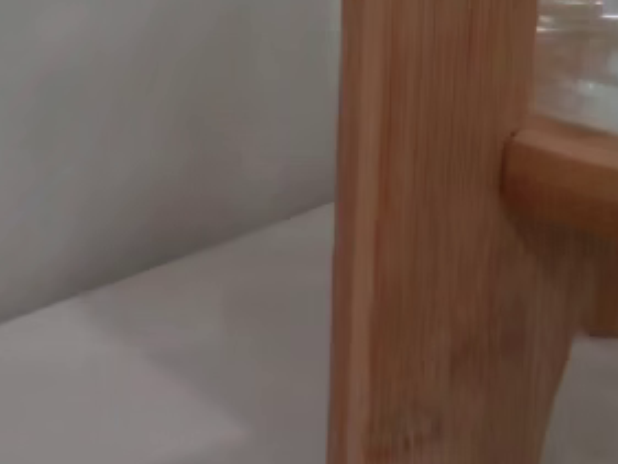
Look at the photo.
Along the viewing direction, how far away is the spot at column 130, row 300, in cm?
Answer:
40.0 cm
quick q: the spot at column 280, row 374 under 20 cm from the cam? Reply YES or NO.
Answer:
NO
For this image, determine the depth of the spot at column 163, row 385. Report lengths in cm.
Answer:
35.8 cm
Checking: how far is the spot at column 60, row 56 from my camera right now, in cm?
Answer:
38.7 cm
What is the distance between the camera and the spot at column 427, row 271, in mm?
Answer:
243 mm
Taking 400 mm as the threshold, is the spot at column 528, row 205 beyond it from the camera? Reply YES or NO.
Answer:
NO
